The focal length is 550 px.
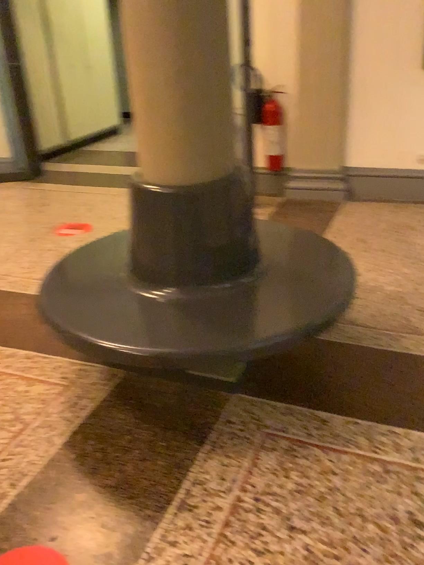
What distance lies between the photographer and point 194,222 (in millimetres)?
2080

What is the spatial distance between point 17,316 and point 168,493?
1629 mm

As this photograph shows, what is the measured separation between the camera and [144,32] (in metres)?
1.94

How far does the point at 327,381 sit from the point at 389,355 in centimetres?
36

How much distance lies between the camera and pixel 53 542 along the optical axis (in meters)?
1.69

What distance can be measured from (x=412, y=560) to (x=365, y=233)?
2.62m

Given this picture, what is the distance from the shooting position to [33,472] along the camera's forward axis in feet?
6.46

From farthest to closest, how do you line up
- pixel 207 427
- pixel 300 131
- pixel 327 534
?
1. pixel 300 131
2. pixel 207 427
3. pixel 327 534

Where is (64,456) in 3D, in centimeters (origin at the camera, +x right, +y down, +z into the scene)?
(-54, 64, 203)

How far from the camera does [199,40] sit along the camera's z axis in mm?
1868

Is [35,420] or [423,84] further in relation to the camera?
[423,84]

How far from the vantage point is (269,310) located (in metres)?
2.05

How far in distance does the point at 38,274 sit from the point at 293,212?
201cm

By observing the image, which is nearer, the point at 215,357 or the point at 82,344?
the point at 215,357

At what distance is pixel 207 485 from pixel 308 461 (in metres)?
0.37

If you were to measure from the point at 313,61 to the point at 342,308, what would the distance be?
2.92 metres

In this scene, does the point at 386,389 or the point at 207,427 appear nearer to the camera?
the point at 207,427

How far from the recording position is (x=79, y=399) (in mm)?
2349

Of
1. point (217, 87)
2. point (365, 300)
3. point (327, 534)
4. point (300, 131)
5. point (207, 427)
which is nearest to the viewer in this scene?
point (327, 534)

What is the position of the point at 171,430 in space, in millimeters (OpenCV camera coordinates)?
(-159, 573, 2144)

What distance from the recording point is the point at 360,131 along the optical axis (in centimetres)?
442

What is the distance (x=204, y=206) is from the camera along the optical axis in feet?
6.76

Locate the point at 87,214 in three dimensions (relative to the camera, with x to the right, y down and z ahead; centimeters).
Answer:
(-104, -57, 461)
